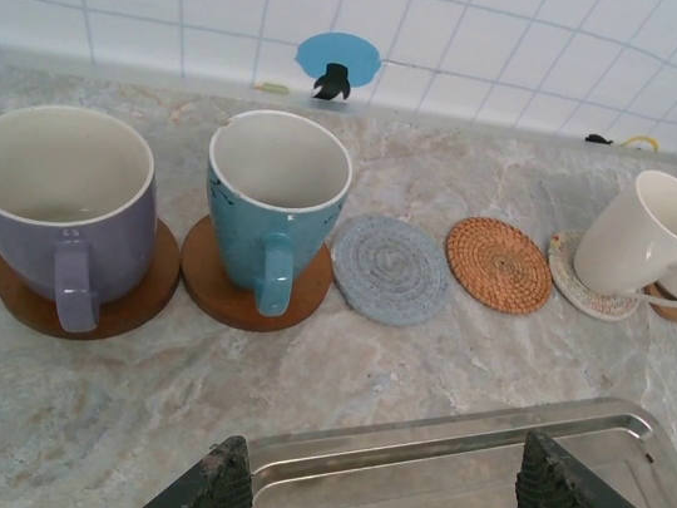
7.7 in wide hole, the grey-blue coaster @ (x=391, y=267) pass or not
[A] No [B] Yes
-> B
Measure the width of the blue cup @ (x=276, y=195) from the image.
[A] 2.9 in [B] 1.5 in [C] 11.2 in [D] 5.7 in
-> A
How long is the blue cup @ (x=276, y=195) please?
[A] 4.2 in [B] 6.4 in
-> A
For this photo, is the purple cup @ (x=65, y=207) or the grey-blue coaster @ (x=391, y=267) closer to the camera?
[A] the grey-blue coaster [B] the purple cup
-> B
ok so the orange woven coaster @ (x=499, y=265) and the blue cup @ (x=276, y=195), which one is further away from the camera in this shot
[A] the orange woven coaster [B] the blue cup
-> A
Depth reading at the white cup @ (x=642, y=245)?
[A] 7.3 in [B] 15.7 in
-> B
